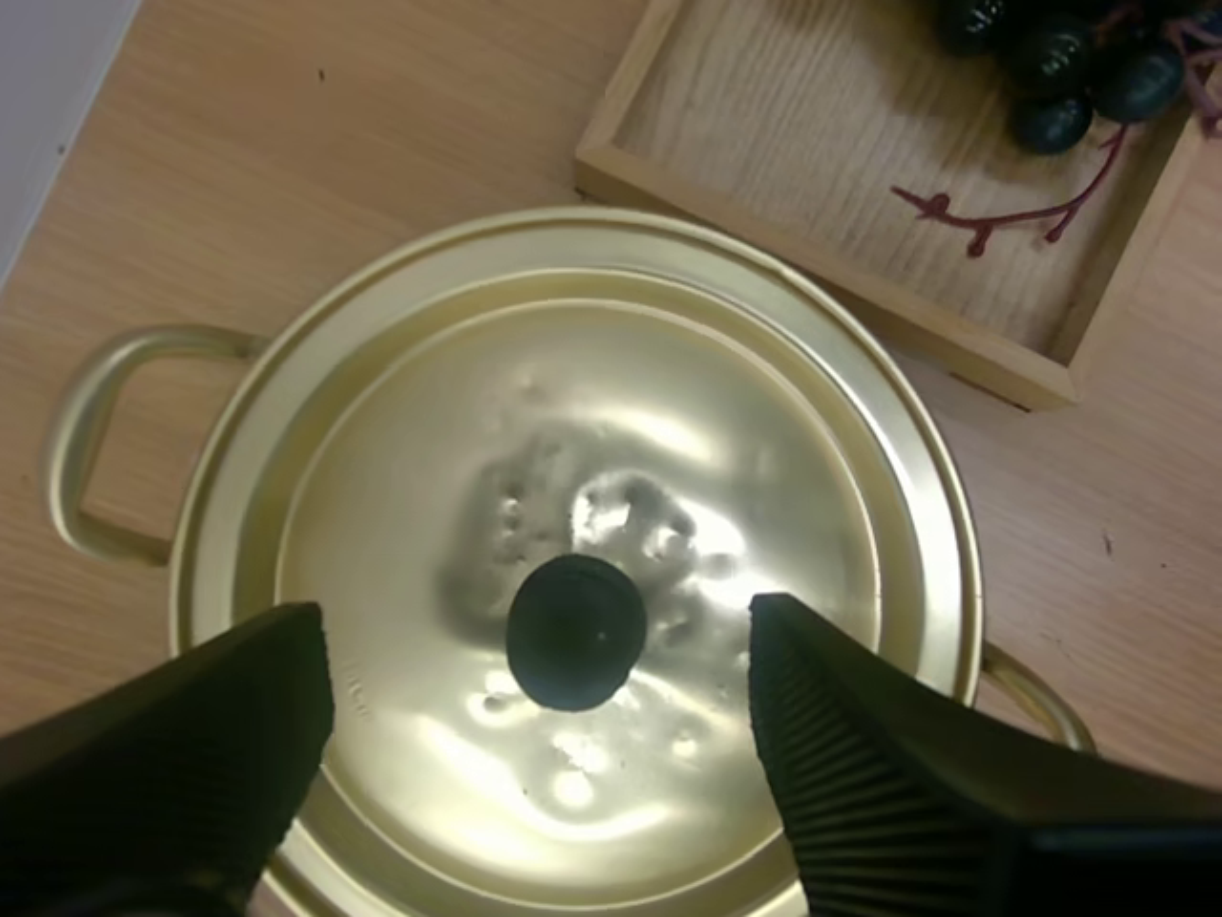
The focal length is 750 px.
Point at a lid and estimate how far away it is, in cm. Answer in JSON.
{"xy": [613, 386], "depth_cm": 16.1}
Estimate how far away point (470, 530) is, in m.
0.159
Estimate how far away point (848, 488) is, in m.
0.164
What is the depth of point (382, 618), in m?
0.160
